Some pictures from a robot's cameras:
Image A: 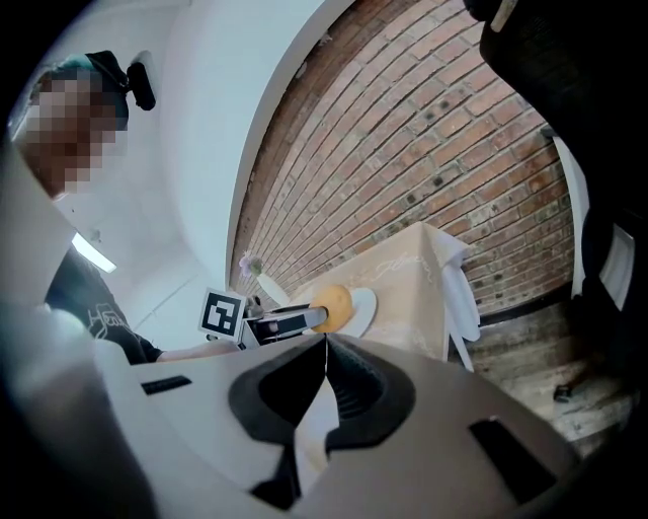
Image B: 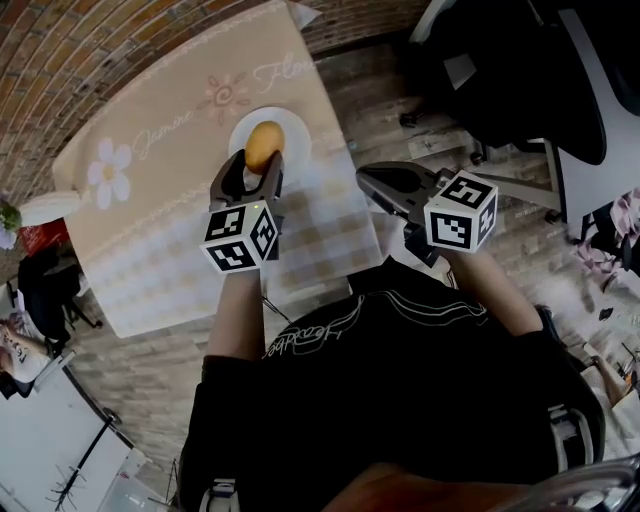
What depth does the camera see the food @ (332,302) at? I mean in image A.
246 millimeters.
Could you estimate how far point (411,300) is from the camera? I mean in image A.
205 millimeters.
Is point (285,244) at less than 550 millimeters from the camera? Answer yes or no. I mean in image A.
No.
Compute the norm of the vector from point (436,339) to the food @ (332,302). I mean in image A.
182 millimeters.
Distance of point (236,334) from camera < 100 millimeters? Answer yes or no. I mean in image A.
No.
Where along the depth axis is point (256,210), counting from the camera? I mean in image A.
1021 millimeters.
